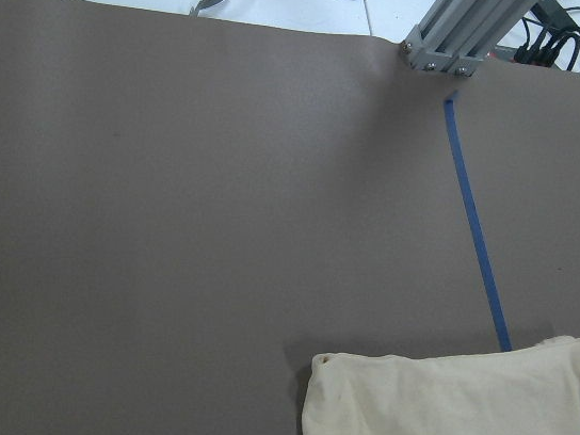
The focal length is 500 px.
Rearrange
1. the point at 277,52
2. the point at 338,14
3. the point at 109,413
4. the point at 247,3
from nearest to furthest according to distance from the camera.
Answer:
the point at 109,413 < the point at 277,52 < the point at 247,3 < the point at 338,14

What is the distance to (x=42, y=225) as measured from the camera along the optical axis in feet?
0.981

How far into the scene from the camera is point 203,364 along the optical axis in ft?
0.970

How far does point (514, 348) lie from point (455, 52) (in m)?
0.250

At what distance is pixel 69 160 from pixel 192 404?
173 millimetres

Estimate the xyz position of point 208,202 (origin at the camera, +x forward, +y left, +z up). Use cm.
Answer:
(33.8, 5.6, 1.1)

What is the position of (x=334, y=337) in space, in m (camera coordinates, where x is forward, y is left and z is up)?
(0.328, -0.029, -0.080)

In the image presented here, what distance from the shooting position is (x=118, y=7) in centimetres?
37.9

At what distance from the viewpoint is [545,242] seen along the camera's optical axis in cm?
41.7

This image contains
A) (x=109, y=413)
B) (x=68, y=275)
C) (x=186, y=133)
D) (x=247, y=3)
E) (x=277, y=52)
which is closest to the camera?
(x=109, y=413)

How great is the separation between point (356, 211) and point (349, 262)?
42 millimetres

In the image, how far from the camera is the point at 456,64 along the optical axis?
0.447 metres

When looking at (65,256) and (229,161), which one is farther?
(229,161)

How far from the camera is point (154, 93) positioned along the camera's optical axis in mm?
359

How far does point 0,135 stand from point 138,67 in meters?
0.106

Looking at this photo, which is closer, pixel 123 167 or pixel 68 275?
pixel 68 275

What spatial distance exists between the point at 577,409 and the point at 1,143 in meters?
0.419

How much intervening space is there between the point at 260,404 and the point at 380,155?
0.212 metres

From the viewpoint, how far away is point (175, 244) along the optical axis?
32.0cm

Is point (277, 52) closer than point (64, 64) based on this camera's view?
No

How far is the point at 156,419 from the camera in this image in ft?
0.906

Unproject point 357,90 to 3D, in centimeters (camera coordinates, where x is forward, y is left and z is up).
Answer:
(41.9, -5.7, 10.7)

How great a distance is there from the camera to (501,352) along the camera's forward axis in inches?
14.25
